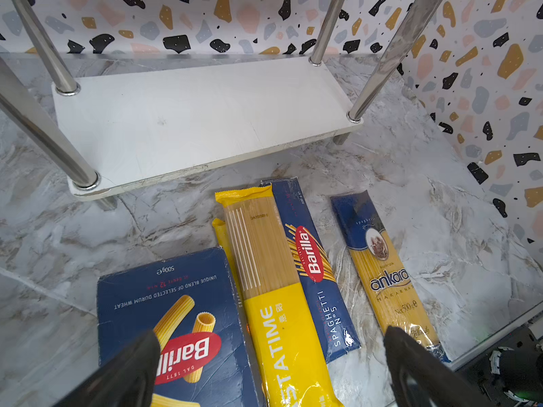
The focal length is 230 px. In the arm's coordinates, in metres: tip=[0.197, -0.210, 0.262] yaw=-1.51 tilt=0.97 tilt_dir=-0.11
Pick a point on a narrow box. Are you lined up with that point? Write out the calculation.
Narrow box: at (315, 268)
Going straight down, the gripper lands at: (233, 339)
Error right in the image ≈ 0.115 m
Error up in the image ≈ 0.085 m
Image right, in the arm's axes = (cos(yaw), sin(yaw)) = (cos(-1.51), sin(-1.51)) = (0.061, -0.998)
Image up, in the arm's axes = (-sin(yaw), cos(yaw)) = (0.998, 0.061)
Move = error right · image right + error up · image up = 0.115 · (0.061, -0.998) + 0.085 · (0.998, 0.061) = (0.092, -0.110) m
Target = tip + move = (0.197, -0.210) + (0.092, -0.110) = (0.289, -0.320) m
Distance to move = √(0.092² + (-0.110)²) = 0.143 m
Lined up (within 0.02 m)? 0.143 ≥ 0.02, so no
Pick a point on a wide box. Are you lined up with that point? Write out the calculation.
Wide box: at (177, 302)
Going straight down, the gripper lands at: (233, 339)
Error right in the image ≈ -0.064 m
Error up in the image ≈ 0.033 m
Image right, in the arm's axes = (cos(yaw), sin(yaw)) = (cos(-1.51), sin(-1.51)) = (0.061, -0.998)
Image up, in the arm's axes = (-sin(yaw), cos(yaw)) = (0.998, 0.061)
Move = error right · image right + error up · image up = -0.064 · (0.061, -0.998) + 0.033 · (0.998, 0.061) = (0.029, 0.066) m
Target = tip + move = (0.197, -0.210) + (0.029, 0.066) = (0.226, -0.144) m
Distance to move = √(0.029² + 0.066²) = 0.072 m
Lined up (within 0.02 m)? 0.072 ≥ 0.02, so no
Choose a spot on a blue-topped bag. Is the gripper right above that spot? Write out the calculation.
Blue-topped bag: at (388, 275)
Going straight down, the gripper lands at: (233, 339)
Error right in the image ≈ 0.248 m
Error up in the image ≈ 0.085 m
Image right, in the arm's axes = (cos(yaw), sin(yaw)) = (cos(-1.51), sin(-1.51)) = (0.061, -0.998)
Image up, in the arm's axes = (-sin(yaw), cos(yaw)) = (0.998, 0.061)
Move = error right · image right + error up · image up = 0.248 · (0.061, -0.998) + 0.085 · (0.998, 0.061) = (0.100, -0.242) m
Target = tip + move = (0.197, -0.210) + (0.100, -0.242) = (0.297, -0.452) m
Distance to move = √(0.100² + (-0.242)²) = 0.262 m
Lined up (within 0.02 m)? 0.262 ≥ 0.02, so no
